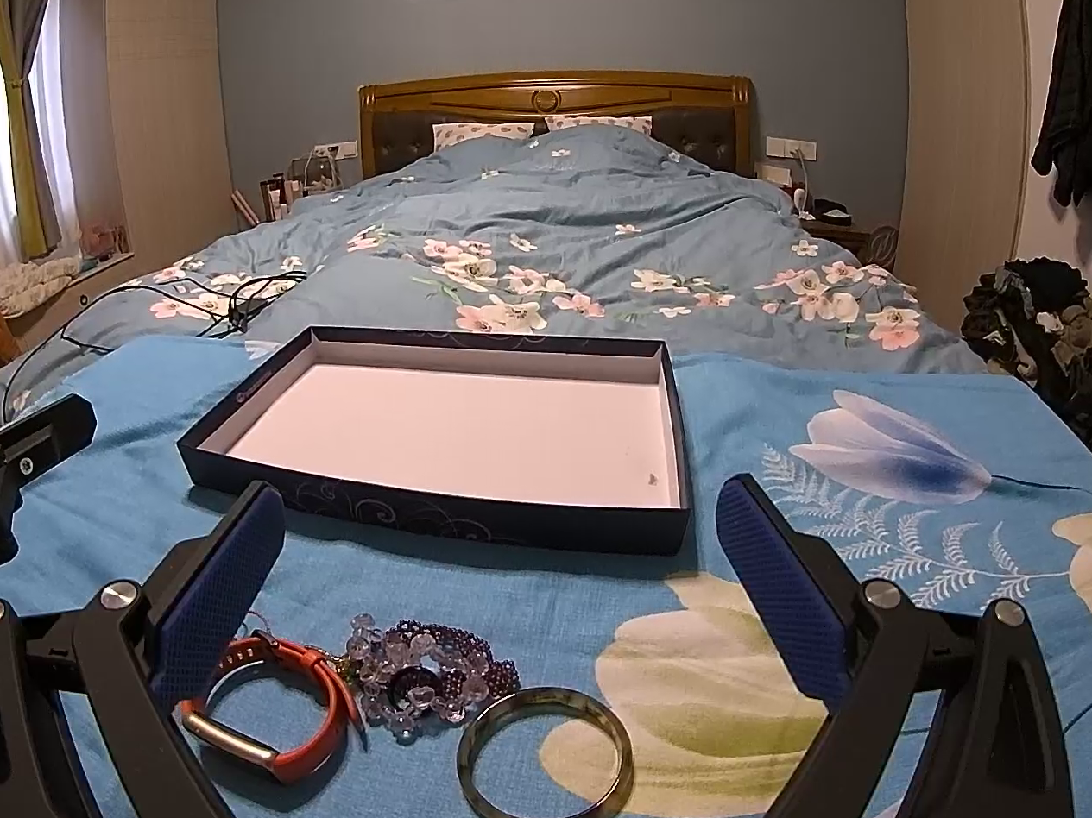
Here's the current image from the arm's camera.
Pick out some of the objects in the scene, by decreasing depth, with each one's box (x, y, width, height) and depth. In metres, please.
pillow: [432, 122, 103, 29]; 2.204 m
wooden headboard: [359, 71, 394, 106]; 2.003 m
wooden nightstand: [801, 220, 70, 41]; 1.797 m
shallow rectangular box: [179, 327, 512, 228]; 0.332 m
purple beaded bracelet: [338, 614, 183, 129]; 0.180 m
red wristband watch: [179, 632, 184, 152]; 0.129 m

